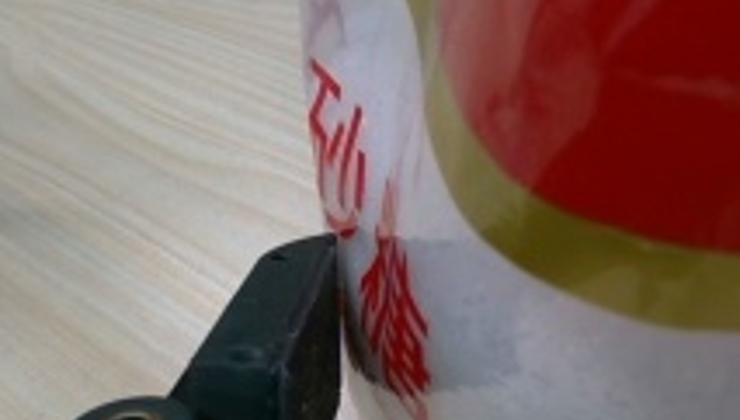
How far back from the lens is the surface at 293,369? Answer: I'd estimate 7.7 centimeters.
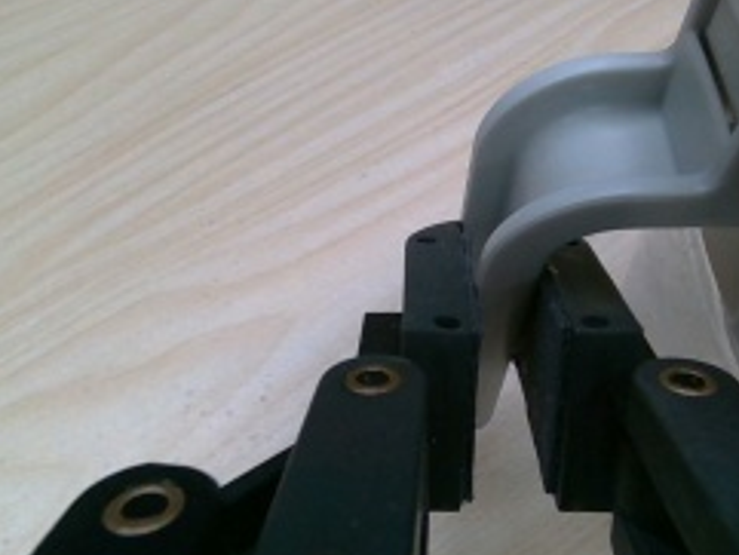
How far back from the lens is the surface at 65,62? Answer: I'd estimate 23.2 centimeters.
